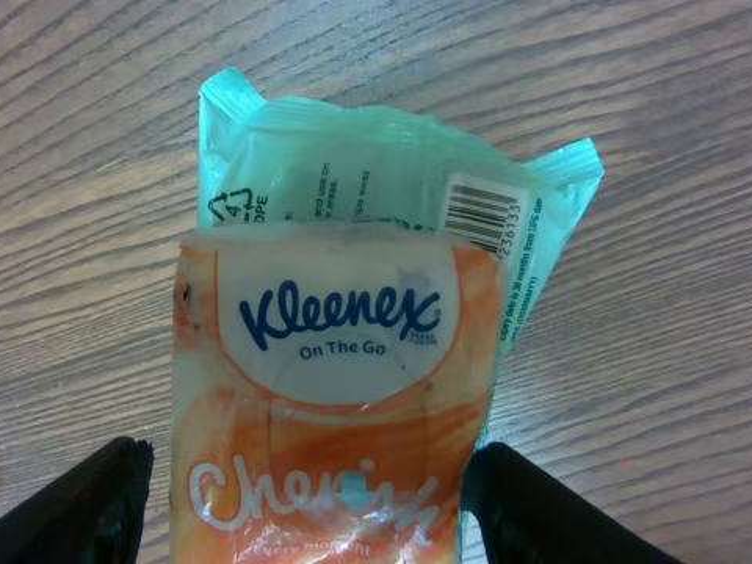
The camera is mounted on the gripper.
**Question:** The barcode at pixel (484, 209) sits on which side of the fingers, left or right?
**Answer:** Pretty sure it's right.

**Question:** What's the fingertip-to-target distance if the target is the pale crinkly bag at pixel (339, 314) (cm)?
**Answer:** About 3.5 centimeters.

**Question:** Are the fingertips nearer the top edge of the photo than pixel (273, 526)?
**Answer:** Yes.

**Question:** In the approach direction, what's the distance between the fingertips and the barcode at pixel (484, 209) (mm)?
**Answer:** 23 millimeters forward.

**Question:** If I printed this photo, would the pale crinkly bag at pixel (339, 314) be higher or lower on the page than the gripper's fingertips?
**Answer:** In the photo, the pale crinkly bag at pixel (339, 314) appears higher than the gripper's fingertips.

